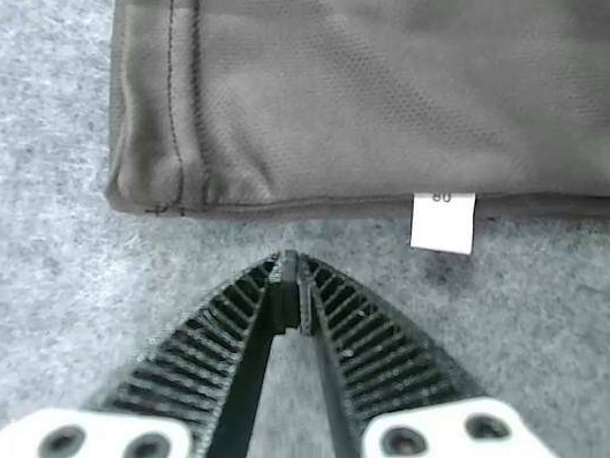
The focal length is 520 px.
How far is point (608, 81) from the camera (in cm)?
14.0
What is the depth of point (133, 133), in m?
0.126
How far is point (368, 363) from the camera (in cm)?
8.9
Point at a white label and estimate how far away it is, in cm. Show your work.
Location: (442, 222)
Edge pixels: (412, 220), (473, 224)
Size in the image = √((473 - 412)² + (224 - 220)²) = 61 px
Physical size ≈ 1.4 cm
Depth = focal length · physical size / size in the image = 520 · 1.4 / 61 = 11.9 cm
